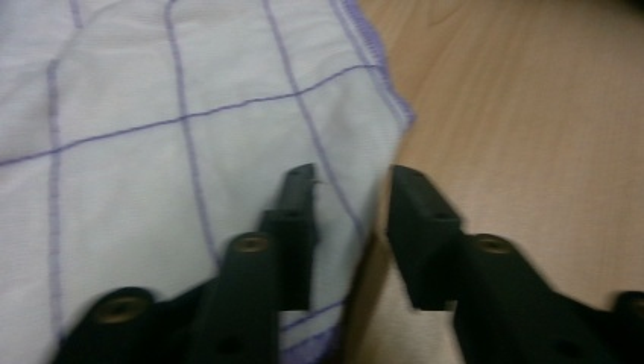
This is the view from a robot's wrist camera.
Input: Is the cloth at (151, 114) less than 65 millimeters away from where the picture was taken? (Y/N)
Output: N
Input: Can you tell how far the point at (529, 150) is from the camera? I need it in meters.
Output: 0.134 meters
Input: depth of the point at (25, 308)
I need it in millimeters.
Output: 98 millimeters
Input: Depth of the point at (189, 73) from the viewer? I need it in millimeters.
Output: 139 millimeters
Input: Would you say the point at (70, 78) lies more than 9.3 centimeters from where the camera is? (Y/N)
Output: Y
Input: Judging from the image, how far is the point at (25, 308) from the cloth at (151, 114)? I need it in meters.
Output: 0.075 meters
